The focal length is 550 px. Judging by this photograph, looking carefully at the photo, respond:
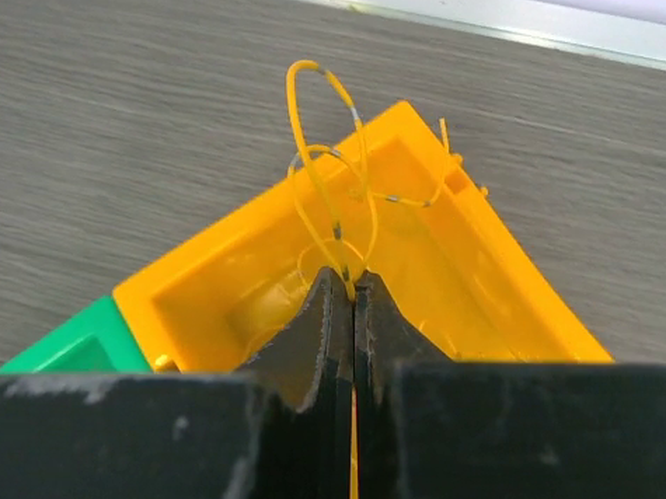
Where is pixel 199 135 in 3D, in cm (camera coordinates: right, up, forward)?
(-6.7, 5.8, 28.1)

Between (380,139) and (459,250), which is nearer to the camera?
(380,139)

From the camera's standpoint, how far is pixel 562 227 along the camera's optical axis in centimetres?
24.8

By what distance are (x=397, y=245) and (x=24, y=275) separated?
0.18m

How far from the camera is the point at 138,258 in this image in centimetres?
27.3

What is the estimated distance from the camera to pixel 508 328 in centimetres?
21.9

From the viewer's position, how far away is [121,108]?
0.29 m

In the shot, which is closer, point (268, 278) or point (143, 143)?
point (268, 278)

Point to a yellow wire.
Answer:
(331,167)

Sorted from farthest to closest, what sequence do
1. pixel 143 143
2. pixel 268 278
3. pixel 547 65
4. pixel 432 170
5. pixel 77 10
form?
pixel 77 10
pixel 143 143
pixel 547 65
pixel 268 278
pixel 432 170

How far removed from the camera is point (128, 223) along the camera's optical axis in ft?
0.91

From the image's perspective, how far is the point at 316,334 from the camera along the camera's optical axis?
10.0cm

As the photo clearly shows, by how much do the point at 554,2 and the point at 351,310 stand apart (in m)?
0.24

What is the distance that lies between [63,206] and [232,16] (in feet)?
0.43

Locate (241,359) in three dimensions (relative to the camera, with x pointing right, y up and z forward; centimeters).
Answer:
(-4.0, -4.8, 24.7)

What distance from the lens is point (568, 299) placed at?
24.2 centimetres

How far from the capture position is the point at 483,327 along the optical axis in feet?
0.79

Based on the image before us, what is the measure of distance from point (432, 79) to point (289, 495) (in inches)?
9.96
